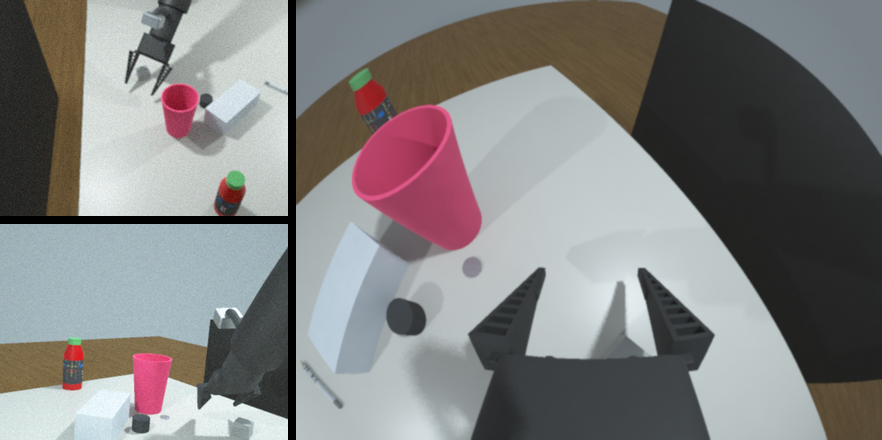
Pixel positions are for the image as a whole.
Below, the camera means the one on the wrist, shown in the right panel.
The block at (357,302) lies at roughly 11.3 centimetres from the camera.
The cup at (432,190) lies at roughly 11.1 centimetres from the camera.
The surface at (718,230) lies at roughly 57.2 centimetres from the camera.
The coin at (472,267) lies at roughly 18.3 centimetres from the camera.
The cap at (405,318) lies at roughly 13.6 centimetres from the camera.
